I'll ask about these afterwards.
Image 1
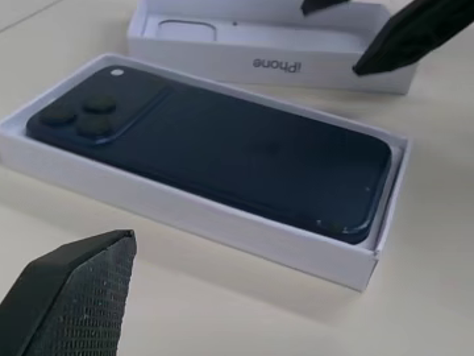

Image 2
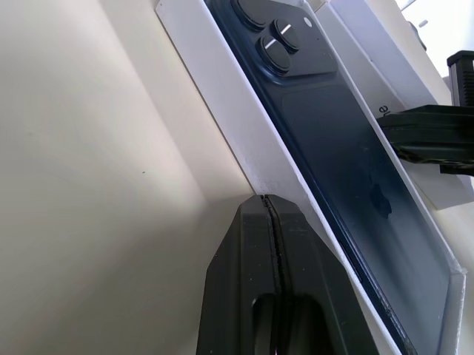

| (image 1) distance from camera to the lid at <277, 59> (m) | 0.303 |
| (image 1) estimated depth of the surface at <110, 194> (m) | 0.215 |
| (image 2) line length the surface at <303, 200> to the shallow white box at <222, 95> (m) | 0.046 |
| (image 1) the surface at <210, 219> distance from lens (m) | 0.200 |
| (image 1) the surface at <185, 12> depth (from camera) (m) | 0.370 |
